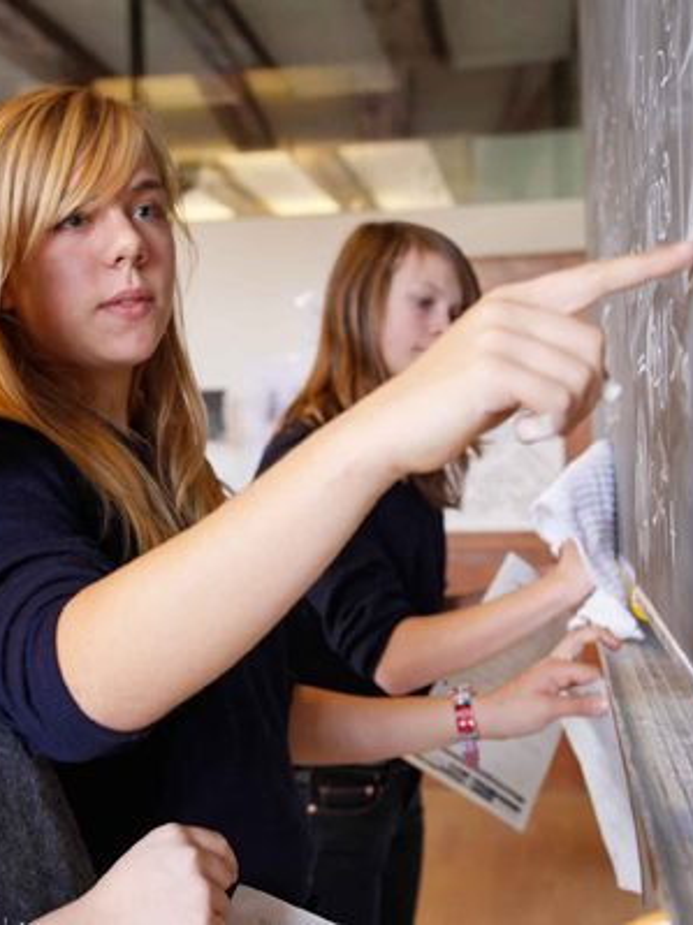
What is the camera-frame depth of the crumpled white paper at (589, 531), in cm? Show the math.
Opposite edges: (595, 441), (630, 640)
Physical span parallel to the image plane ≈ 23.0 cm
Span in the image = √((630 − 595)² + (640 − 441)²) = 202 px
Focal length ≈ 1420 px
Distance from the camera = focal length × physical span / span in the image = 1420 × 23.0 / 202 = 161.7 cm
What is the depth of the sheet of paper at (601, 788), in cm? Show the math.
Opposite edges: (587, 717), (634, 894)
Physical span parallel to the image plane ≈ 23.2 cm
Span in the image = √((634 − 587)² + (894 − 717)²) = 183 px
Distance from the camera = focal length × physical span / span in the image = 1420 × 23.2 / 183 = 180.0 cm
